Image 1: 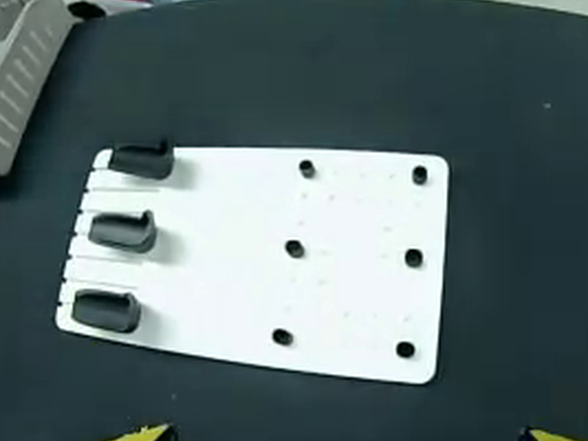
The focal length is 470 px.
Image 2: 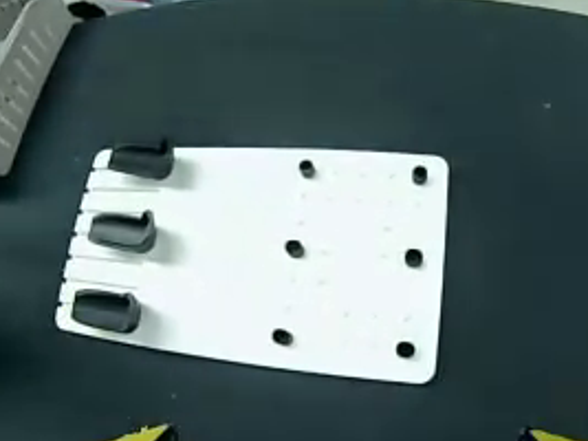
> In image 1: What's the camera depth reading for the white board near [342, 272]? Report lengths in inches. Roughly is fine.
The picture puts the white board near [342, 272] at a depth of 12 inches.
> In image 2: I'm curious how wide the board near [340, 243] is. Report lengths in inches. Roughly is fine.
For the board near [340, 243], the width is 6 inches.
